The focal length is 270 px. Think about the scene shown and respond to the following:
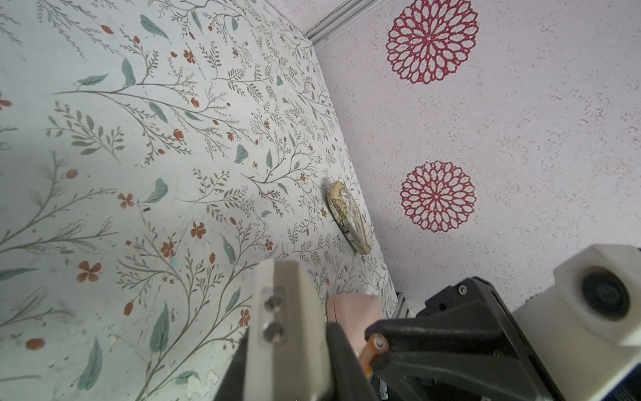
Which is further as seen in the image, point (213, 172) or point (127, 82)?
point (213, 172)

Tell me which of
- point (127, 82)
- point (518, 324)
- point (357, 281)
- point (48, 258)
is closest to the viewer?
point (48, 258)

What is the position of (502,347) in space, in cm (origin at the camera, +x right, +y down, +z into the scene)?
(10.4, 7.9, 17.3)

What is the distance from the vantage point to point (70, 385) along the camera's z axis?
0.490 feet

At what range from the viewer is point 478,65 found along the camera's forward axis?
2.155ft

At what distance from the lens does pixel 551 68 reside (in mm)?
605

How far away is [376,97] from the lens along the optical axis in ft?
2.493

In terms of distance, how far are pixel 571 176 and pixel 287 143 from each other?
1.977ft

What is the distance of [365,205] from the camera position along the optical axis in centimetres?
73.9

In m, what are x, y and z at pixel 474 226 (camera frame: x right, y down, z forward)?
(0.368, 0.056, 0.700)

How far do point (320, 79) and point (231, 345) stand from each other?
25.39 inches

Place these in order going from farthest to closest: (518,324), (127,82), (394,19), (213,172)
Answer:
(394,19), (213,172), (127,82), (518,324)

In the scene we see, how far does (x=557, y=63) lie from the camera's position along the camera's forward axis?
0.600 metres

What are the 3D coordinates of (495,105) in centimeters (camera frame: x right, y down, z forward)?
(39.9, -20.7, 65.4)

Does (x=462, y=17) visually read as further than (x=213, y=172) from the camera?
Yes

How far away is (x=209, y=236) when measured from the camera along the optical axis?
26.4cm

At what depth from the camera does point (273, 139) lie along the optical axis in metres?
0.422

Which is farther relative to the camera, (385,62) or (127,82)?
(385,62)

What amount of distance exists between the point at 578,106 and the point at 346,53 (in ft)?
1.759

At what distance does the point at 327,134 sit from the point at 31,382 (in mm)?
584

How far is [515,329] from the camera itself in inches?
7.30

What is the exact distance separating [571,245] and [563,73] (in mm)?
336
